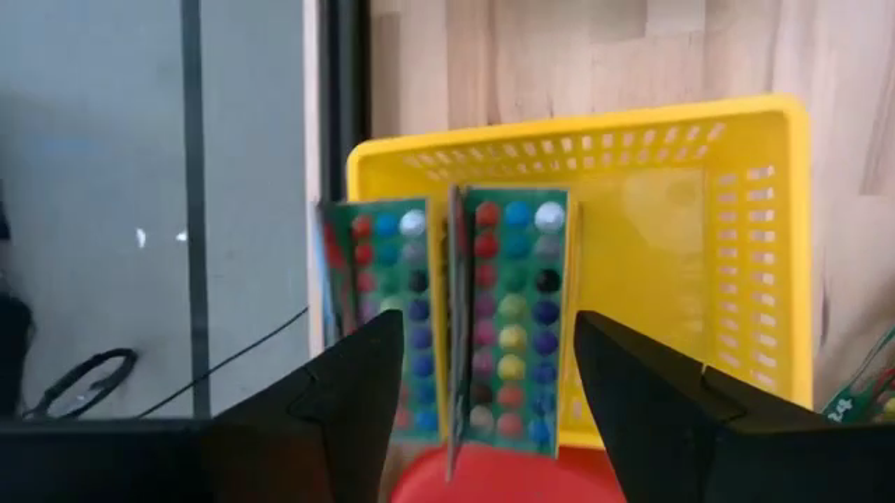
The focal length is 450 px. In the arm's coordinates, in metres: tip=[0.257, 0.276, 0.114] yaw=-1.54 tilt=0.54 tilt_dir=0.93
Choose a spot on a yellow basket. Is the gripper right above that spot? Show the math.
Yellow basket: at (699, 210)
Where the gripper would land: (506, 327)
Gap right in the picture: about 0.051 m
Gap up in the picture: about 0.036 m
Picture right, in the arm's axes = (cos(yaw), sin(yaw)) = (cos(-1.54), sin(-1.54)) = (0.031, -1.000)
Picture up, in the arm's axes = (-sin(yaw), cos(yaw)) = (1.000, 0.031)
Move = gap right * picture right + gap up * picture up = 0.051 * (0.031, -1.000) + 0.036 * (1.000, 0.031) = (0.038, -0.050) m
New position = tip + move = (0.257, 0.276) + (0.038, -0.050) = (0.295, 0.226) m
Distance to move = sqrt(0.038^2 + (-0.050)^2) = 0.063 m
Lined up (within 0.02 m)? 0.063 >= 0.02, so no
